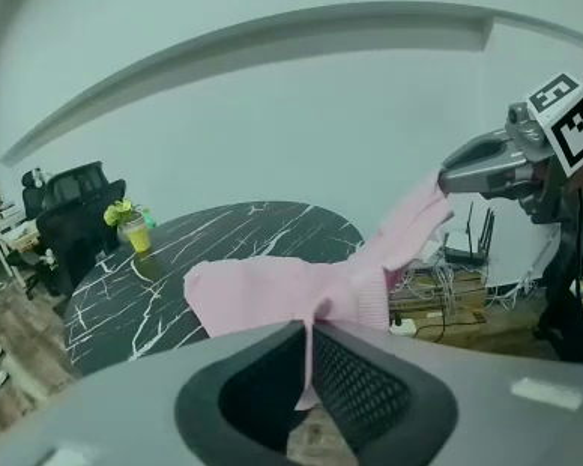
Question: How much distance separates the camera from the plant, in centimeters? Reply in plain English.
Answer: Looks like 62.2 centimeters.

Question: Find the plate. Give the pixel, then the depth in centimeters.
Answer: I can't spot any plate.

